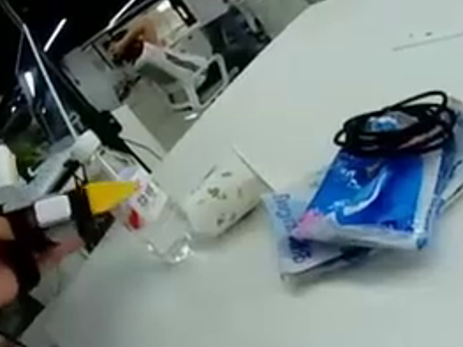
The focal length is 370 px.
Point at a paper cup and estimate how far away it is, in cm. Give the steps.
Location: (233, 189)
Edge pixels: (192, 229), (252, 169)
Apparent size = √((252 - 192)² + (229 - 169)²) = 85 px
Physical size ≈ 8.6 cm
Distance from the camera = focal length · physical size / apparent size = 370 · 8.6 / 85 = 37.4 cm
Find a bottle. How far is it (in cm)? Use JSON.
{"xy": [150, 214], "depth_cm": 36.3}
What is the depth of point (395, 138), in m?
0.28
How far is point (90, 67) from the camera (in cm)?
444.5
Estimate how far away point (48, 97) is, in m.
0.56
